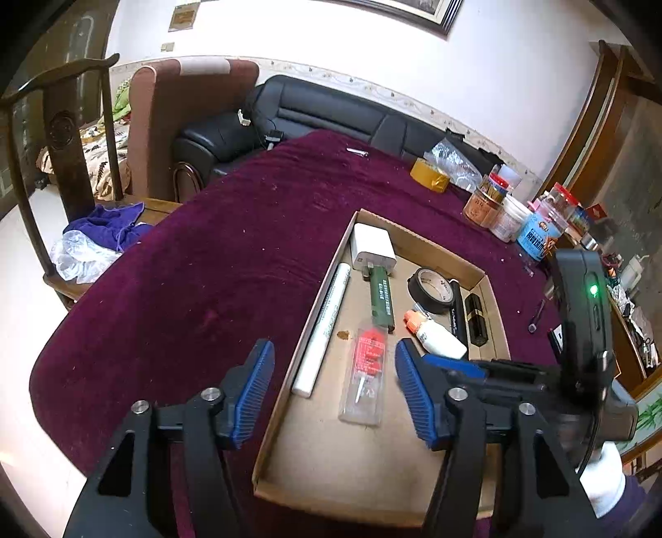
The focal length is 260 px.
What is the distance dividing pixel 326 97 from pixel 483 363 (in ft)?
5.186

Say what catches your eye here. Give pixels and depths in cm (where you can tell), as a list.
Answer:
- wooden chair (62, 137)
- crinkled plastic bag (453, 162): 124.7 cm
- yellow tape roll (430, 176): 57.8 cm
- shallow cardboard tray (331, 455): 13.9 cm
- black sofa (315, 112): 127.3 cm
- maroon tablecloth (199, 269): 20.3 cm

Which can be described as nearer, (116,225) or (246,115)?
(116,225)

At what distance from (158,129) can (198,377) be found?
4.046 ft

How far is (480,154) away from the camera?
1349mm

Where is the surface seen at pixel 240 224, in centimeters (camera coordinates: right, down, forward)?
(-10.1, -6.1, 26.2)

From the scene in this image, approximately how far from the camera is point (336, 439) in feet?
0.486

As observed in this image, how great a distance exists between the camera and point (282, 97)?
1231 millimetres

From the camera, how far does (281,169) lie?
15.20 inches

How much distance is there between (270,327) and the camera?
0.634 feet

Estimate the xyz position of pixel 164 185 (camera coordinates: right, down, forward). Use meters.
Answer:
(-0.880, -0.496, 1.048)

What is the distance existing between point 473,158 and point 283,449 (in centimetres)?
177.9

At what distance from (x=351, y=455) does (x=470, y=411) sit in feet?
0.374

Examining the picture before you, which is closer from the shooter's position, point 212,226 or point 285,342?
point 285,342

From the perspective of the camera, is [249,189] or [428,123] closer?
[249,189]

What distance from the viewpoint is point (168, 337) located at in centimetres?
15.3

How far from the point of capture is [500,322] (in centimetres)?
24.3

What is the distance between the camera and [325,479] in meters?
0.126
